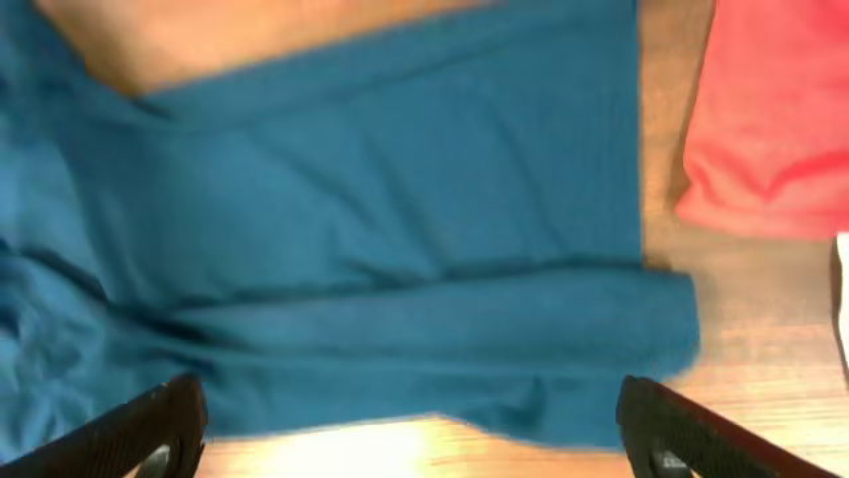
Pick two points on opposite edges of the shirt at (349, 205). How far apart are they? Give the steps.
Real size: about 29.6 cm
Endpoints: (349, 40), (349, 421)
Apparent size = 421 - 40 = 381 px
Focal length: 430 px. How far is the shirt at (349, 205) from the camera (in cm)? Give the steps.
Distance from the camera = focal length * real size / apparent size = 430 * 29.6 / 381 = 33.4 cm
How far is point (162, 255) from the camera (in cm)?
39.1
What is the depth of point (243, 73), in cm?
35.4
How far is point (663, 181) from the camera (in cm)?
27.9
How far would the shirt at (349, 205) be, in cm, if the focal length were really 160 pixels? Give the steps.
Distance from the camera = focal length * real size / apparent size = 160 * 29.6 / 381 = 12.4 cm
